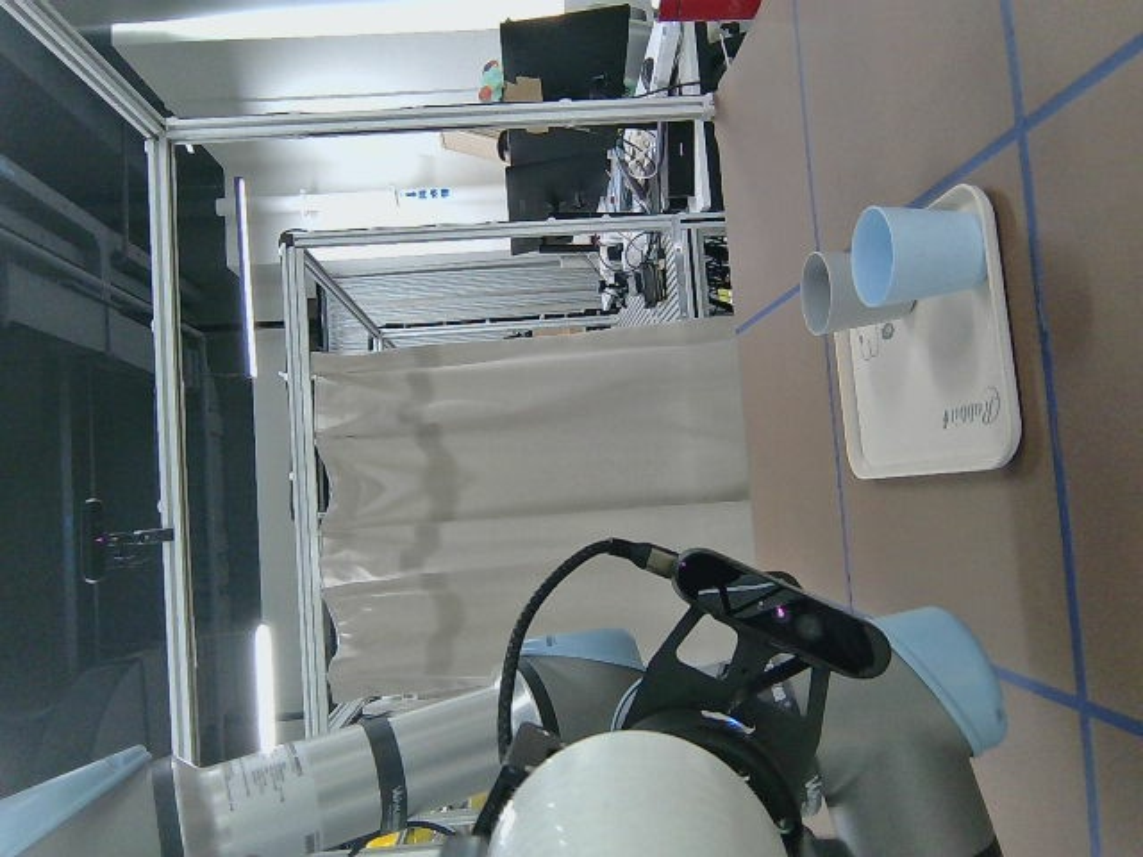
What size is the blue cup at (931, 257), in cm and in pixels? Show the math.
True size ~ 9.7 cm
Edge pixels: (852, 257), (984, 257)
Size in the image = 984 - 852 = 132 px
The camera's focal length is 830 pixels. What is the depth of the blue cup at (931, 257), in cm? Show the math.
Depth = focal length * true size / size in the image = 830 * 9.7 / 132 = 61.0 cm
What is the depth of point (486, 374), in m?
1.93
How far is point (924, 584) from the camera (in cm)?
77.1
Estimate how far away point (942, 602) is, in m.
0.74
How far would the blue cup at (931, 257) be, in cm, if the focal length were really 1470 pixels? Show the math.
Depth = focal length * true size / size in the image = 1470 * 9.7 / 132 = 108.0 cm
